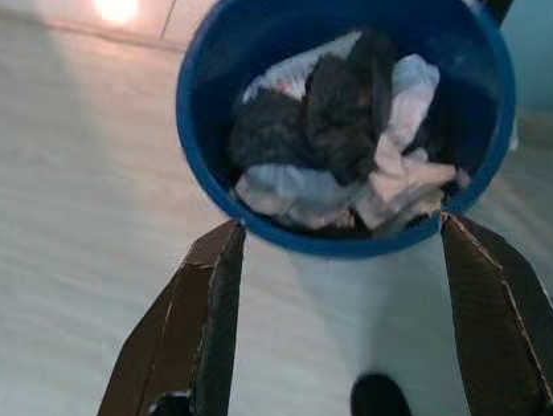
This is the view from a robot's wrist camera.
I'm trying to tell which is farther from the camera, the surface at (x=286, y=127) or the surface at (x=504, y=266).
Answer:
the surface at (x=286, y=127)
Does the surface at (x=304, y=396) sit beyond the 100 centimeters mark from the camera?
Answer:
nope
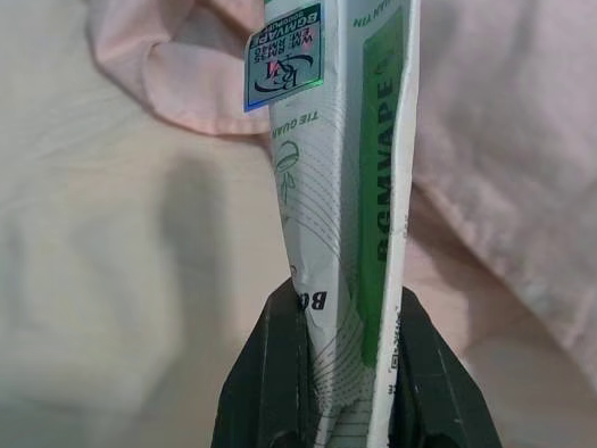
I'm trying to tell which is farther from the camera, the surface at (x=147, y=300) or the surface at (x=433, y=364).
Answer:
the surface at (x=147, y=300)
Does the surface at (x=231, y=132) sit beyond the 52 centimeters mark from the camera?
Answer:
nope
